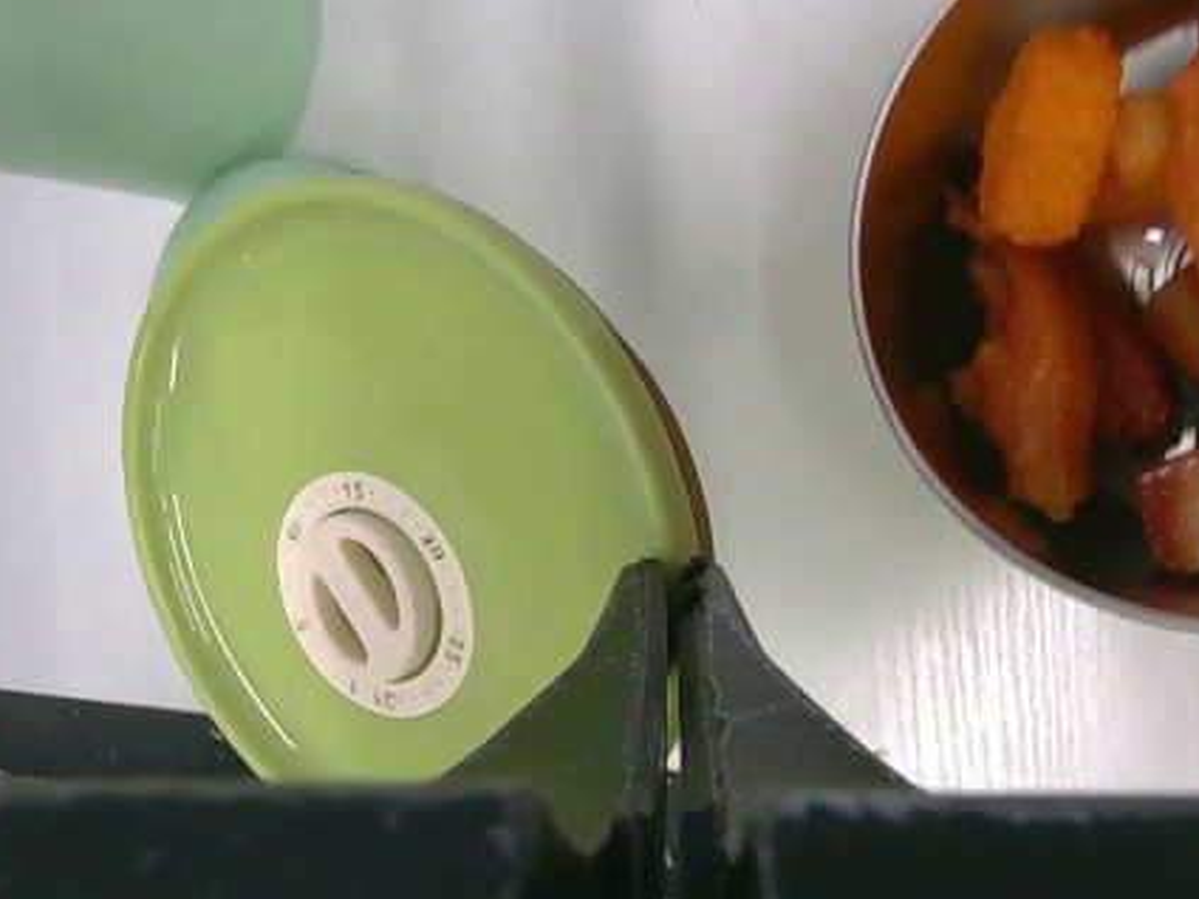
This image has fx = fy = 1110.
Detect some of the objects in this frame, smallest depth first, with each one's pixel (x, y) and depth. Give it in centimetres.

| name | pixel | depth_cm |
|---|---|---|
| orange fried food piece | [1050, 125] | 18.1 |
| orange fried food piece | [1132, 190] | 18.9 |
| orange fried food piece | [1030, 385] | 19.0 |
| orange fried food piece | [1138, 402] | 19.7 |

